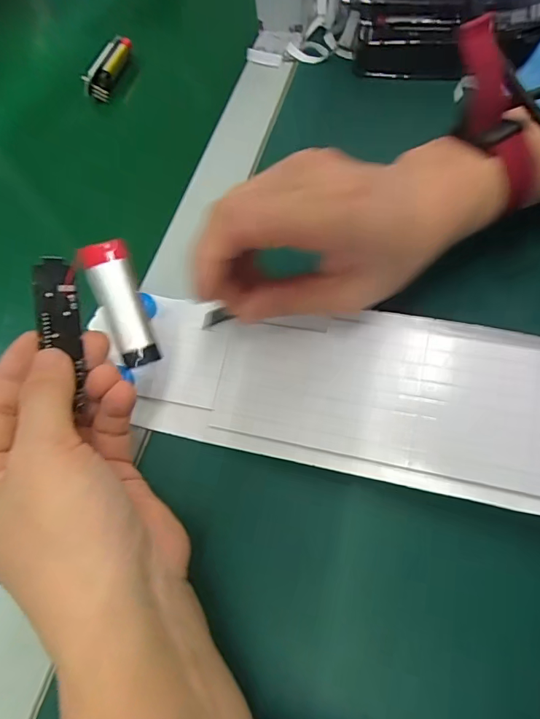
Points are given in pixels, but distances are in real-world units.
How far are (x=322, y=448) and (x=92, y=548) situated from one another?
104mm

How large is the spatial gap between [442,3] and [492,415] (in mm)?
318

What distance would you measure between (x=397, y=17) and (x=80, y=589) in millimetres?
419

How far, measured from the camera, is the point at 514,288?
248mm

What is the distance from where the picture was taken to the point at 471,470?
0.19 meters

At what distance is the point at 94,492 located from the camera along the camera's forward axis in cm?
14.7

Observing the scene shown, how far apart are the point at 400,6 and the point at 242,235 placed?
0.30 metres

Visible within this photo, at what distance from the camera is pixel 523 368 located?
0.628 ft

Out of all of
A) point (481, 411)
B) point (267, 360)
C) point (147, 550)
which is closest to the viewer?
point (147, 550)

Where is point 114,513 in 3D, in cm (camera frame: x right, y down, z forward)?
(-5.2, 5.2, 14.9)

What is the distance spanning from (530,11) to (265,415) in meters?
0.36

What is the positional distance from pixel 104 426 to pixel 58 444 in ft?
0.14

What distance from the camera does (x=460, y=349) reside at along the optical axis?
0.20 meters

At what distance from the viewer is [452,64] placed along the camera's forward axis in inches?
12.73

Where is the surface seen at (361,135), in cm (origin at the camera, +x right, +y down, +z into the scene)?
(8.0, -19.7, 37.6)

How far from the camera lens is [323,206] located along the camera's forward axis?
157 mm

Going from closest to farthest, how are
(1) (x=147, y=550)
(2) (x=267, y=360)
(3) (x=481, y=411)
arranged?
(1) (x=147, y=550)
(3) (x=481, y=411)
(2) (x=267, y=360)

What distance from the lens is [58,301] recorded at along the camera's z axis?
0.657 feet

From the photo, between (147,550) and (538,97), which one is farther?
(538,97)

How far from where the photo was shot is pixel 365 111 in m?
0.36

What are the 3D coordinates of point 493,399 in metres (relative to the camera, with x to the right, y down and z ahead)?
(0.102, 0.018, 0.191)

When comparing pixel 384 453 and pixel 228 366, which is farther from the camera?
pixel 228 366

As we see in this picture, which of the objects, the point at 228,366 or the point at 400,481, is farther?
the point at 228,366
